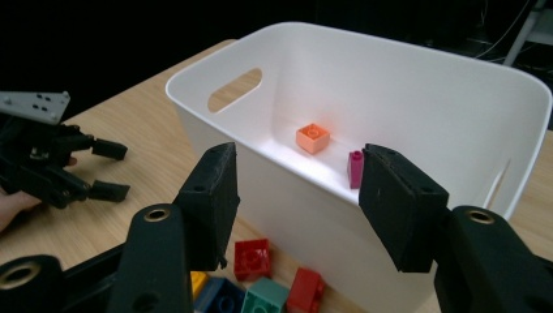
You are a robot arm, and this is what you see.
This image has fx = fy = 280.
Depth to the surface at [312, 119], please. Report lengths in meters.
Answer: 0.382 m.
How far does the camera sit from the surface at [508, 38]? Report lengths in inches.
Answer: 64.5 in.
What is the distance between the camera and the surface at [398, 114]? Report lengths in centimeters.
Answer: 29.8 cm.
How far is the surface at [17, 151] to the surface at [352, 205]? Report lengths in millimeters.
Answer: 335 mm.
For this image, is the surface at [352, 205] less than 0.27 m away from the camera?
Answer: Yes.
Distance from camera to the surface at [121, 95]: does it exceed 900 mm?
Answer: No.
